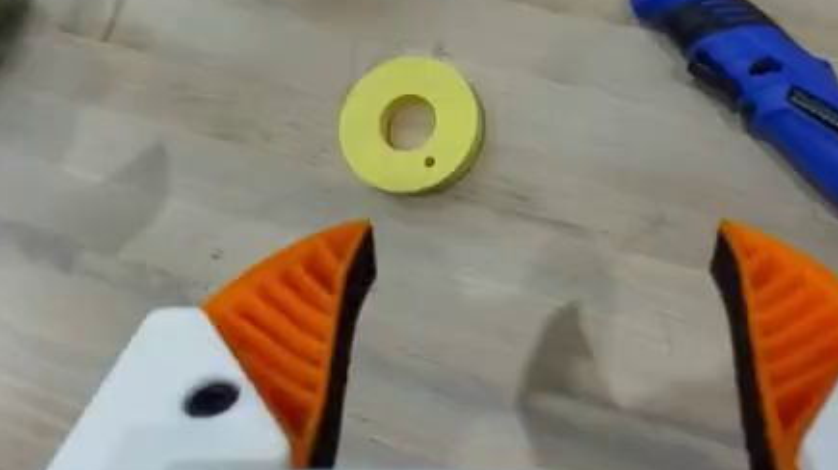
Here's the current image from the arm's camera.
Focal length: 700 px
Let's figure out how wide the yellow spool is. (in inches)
Approximately 3.6 inches.

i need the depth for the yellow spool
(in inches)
Approximately 16.9 inches.

